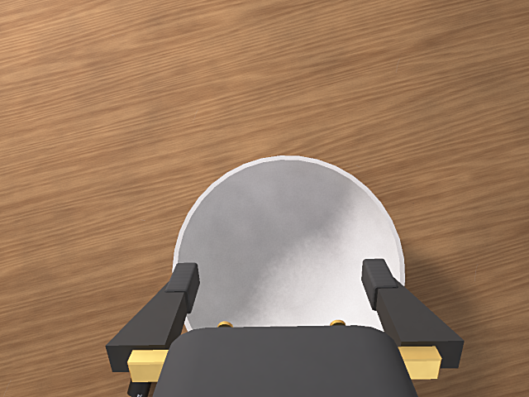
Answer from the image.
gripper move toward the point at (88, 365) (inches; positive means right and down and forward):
(-5.3, 4.7, 2.1)
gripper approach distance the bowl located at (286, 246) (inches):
3.8
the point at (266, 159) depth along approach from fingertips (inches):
4.0
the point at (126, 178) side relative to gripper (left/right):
left
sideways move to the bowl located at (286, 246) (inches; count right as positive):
0.3
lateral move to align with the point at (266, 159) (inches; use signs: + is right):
-0.3
